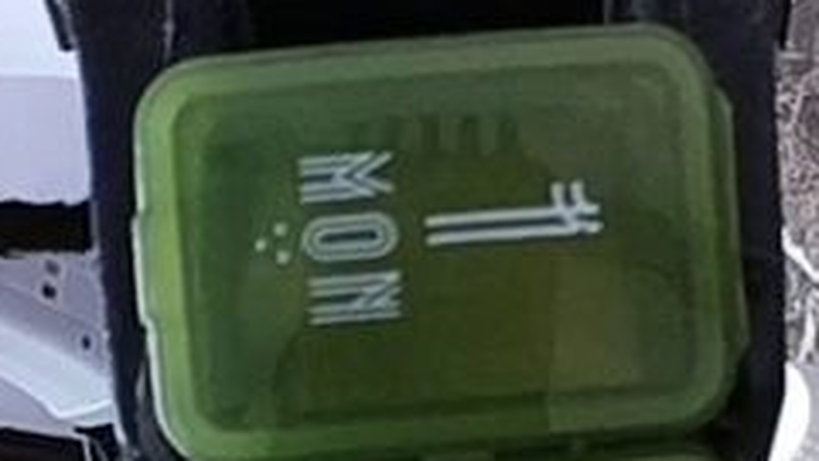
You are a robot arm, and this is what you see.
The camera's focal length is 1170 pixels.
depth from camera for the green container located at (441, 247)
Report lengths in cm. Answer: 8 centimeters
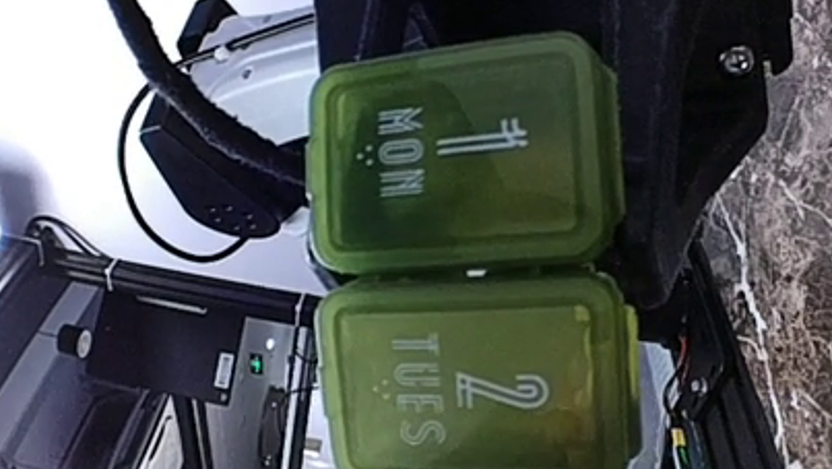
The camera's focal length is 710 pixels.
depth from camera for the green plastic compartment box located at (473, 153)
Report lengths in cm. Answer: 9 centimeters
